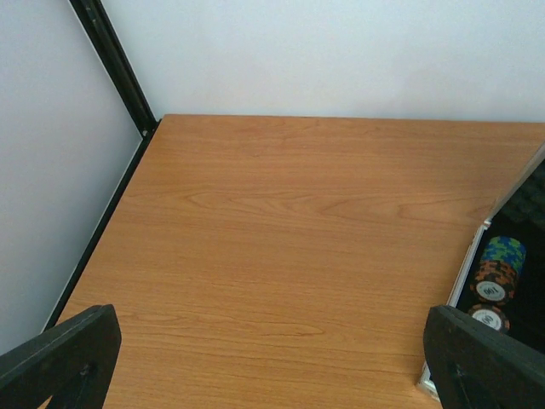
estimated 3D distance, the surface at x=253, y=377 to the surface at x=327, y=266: 155 millimetres
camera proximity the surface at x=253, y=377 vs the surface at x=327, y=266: The surface at x=253, y=377
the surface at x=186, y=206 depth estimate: 498 millimetres
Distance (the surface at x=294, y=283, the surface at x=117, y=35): 478 millimetres
